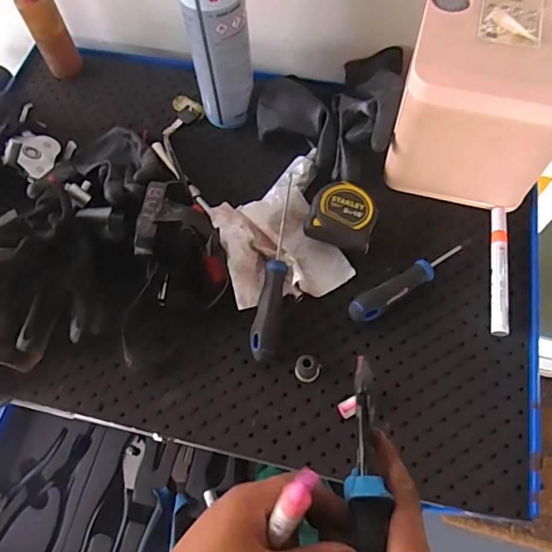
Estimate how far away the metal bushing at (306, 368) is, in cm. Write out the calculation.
Edges: (307, 354), (307, 383)
Physical span across the line of sight ≈ 2.7 cm
Span in pixels = 383 - 354 = 29 px
Focal length ≈ 470 px
Depth = focal length * physical span / span in pixels = 470 * 2.7 / 29 = 43.8 cm
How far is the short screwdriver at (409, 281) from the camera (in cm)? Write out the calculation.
Edges: (348, 313), (470, 241)
Physical span across the line of sight ≈ 14.4 cm
Span in pixels = sqrt((470 - 348)^2 + (313 - 241)^2) = 142 px
Depth = focal length * physical span / span in pixels = 470 * 14.4 / 142 = 47.7 cm
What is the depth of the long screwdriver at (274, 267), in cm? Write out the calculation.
Edges: (291, 173), (259, 362)
Physical span across the line of sight ≈ 19.7 cm
Span in pixels = sqrt((291 - 259)^2 + (362 - 173)^2) = 192 px
Depth = focal length * physical span / span in pixels = 470 * 19.7 / 192 = 48.2 cm
